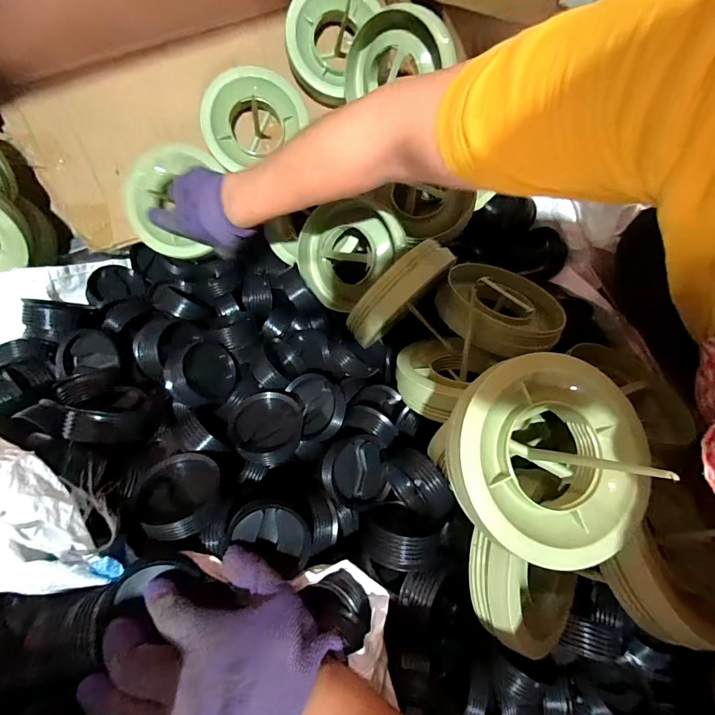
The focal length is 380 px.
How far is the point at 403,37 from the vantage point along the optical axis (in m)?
0.440

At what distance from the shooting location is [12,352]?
40.3 centimetres

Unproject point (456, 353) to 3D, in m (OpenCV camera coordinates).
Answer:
(0.108, -0.004, 0.413)

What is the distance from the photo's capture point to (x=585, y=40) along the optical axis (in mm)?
172

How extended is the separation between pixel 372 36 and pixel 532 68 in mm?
342

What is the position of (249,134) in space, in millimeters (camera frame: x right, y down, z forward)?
(-155, -321, 546)

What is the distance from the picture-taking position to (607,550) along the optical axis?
0.778 feet

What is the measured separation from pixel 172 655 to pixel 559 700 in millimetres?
393

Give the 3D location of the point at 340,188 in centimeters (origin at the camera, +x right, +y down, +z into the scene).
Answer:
(-1.5, -14.7, 33.0)

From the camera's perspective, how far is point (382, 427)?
0.403m

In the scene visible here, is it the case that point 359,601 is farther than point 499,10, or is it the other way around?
point 499,10

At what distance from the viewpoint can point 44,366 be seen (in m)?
0.417

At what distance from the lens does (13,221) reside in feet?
1.405

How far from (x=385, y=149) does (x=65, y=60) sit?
1.556ft

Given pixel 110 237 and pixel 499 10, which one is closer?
pixel 499 10

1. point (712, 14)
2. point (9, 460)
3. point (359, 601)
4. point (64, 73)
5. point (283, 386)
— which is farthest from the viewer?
point (64, 73)

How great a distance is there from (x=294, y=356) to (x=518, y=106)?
33.1 centimetres

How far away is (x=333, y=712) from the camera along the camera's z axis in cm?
23.3

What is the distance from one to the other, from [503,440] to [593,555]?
0.084 metres

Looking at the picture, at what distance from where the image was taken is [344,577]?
32.8 centimetres

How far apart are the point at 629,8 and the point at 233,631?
1.274 ft

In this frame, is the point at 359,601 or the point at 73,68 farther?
the point at 73,68

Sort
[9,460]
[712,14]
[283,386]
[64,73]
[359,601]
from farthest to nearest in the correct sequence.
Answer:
[64,73] > [283,386] > [359,601] > [9,460] > [712,14]
